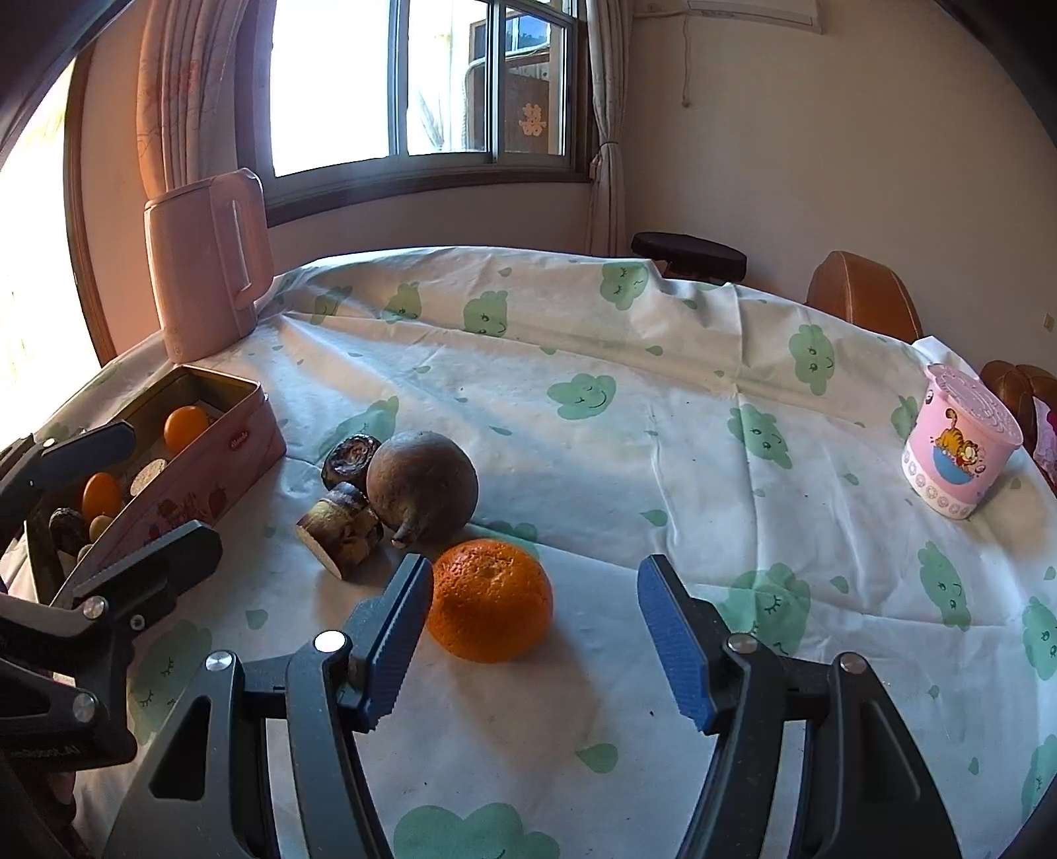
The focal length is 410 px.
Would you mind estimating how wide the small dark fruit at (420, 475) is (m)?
0.044 m, roughly.
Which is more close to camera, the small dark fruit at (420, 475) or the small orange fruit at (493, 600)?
It looks like the small orange fruit is nearer.
